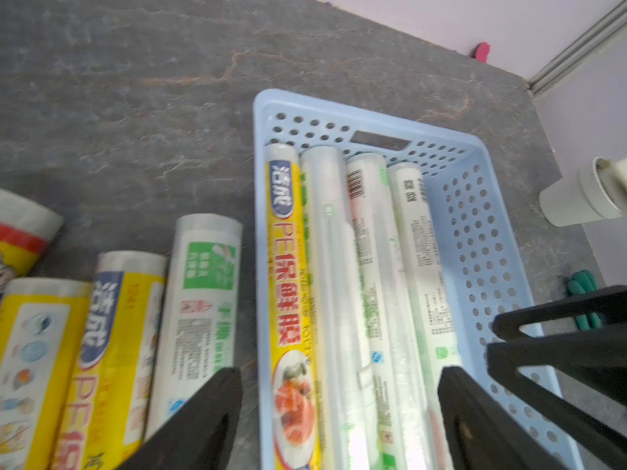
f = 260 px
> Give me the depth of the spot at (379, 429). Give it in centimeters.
20.4 centimeters.
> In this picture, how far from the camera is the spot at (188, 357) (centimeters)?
17.3 centimeters.
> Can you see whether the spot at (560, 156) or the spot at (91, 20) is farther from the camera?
The spot at (560, 156).
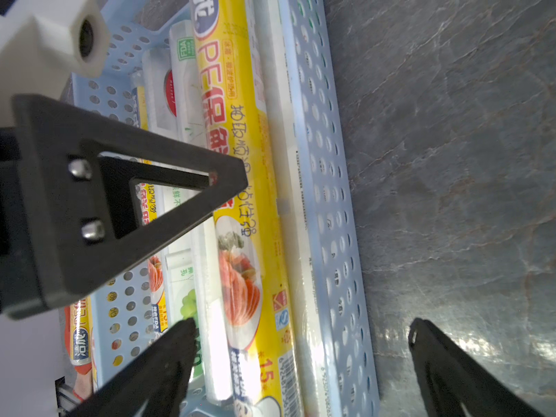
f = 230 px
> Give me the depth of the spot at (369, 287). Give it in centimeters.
16.8 centimeters.
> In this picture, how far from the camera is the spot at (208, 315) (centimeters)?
20.1 centimeters.
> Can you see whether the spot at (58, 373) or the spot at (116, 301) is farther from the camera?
The spot at (58, 373).
